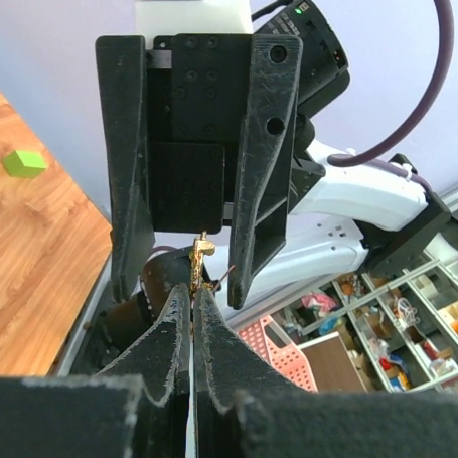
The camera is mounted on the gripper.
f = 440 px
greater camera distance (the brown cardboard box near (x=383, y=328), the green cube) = the brown cardboard box
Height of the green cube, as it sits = 26 millimetres
